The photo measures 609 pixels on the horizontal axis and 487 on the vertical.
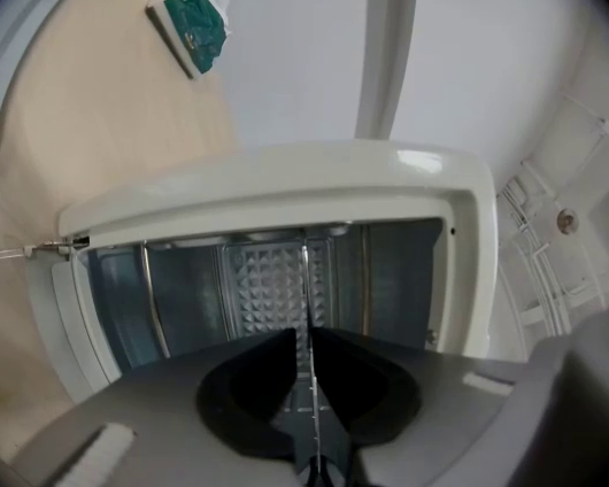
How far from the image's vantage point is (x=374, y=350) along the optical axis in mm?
67

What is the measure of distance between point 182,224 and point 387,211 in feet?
0.314

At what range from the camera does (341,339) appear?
0.081m

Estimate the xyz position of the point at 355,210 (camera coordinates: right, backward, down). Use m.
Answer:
(0.023, -0.075, -0.015)

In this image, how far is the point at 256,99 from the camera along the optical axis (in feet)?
2.478

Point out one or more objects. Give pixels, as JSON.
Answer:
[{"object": "wire rack", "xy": [303, 299]}]

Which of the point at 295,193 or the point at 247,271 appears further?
the point at 247,271

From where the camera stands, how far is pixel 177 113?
0.201 m

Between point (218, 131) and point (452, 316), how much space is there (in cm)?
50.6

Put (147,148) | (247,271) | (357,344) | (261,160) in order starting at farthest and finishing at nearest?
(247,271) → (147,148) → (357,344) → (261,160)

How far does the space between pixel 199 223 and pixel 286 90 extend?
103.3cm

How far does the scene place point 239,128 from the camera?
0.881m

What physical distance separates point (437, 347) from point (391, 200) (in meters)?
0.075

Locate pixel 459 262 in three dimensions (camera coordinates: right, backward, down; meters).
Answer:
(0.066, -0.060, 0.008)

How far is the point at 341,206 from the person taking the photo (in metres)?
0.075

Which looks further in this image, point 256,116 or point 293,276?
point 256,116

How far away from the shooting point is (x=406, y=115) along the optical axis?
2.395 ft

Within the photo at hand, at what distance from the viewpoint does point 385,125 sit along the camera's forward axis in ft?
2.777
